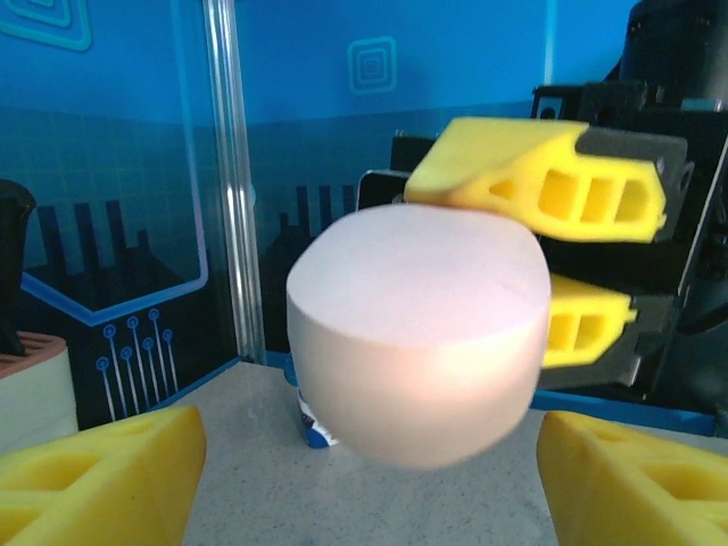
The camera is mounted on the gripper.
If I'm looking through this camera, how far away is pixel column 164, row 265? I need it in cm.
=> Maybe 67.0 cm.
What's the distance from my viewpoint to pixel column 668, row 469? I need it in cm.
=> Roughly 6.7 cm.
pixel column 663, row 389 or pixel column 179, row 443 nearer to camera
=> Pixel column 179, row 443 is the nearer one.
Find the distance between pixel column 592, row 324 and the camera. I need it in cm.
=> Its depth is about 11.7 cm.
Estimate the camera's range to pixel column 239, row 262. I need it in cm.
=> Around 79.6 cm.
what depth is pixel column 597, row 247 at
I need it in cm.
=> It's 14.4 cm away.
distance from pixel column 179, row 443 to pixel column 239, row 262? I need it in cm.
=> Best guess: 73.5 cm.
